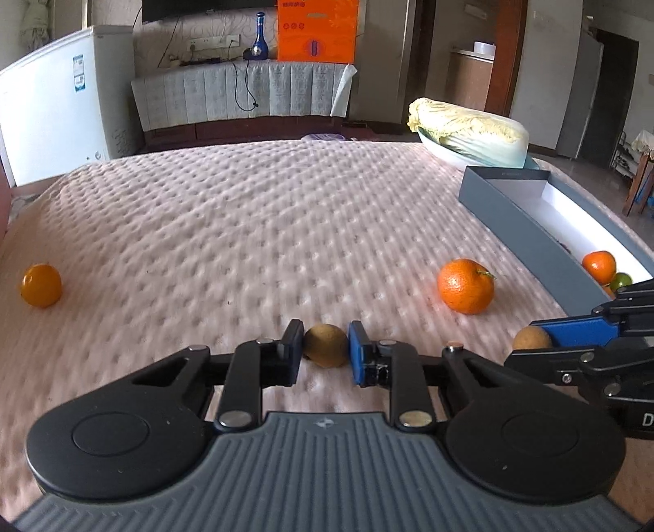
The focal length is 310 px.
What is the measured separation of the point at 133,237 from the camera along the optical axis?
233 mm

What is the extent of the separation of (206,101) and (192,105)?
84 millimetres

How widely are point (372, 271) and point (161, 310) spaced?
150mm

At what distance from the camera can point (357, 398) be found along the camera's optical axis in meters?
0.144

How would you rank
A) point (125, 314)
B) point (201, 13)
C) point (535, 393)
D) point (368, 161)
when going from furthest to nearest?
point (201, 13), point (368, 161), point (125, 314), point (535, 393)

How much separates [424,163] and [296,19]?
136.2 cm

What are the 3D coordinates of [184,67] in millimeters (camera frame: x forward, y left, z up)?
(1394, 826, 1106)

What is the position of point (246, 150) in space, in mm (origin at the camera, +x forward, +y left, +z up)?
(389, 109, 145)

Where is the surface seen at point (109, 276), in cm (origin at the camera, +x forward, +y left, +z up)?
(19.5, 16.9, -1.6)

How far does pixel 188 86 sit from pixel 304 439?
173.3 cm

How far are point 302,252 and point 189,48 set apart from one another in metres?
2.016

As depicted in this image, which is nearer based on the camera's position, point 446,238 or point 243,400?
point 243,400

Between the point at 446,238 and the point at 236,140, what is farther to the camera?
the point at 236,140

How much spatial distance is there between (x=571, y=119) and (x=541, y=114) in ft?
1.815

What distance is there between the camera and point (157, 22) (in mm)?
1290

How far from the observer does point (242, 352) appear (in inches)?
3.77

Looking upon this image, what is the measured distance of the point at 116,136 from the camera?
1.290 meters

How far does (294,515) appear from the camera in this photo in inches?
1.36

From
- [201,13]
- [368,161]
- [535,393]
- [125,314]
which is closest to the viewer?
[535,393]

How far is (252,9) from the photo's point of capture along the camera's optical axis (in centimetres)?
138.0

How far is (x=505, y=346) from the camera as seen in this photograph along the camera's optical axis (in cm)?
16.9

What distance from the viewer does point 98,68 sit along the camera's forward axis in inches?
37.83

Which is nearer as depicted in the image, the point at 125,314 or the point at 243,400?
the point at 243,400
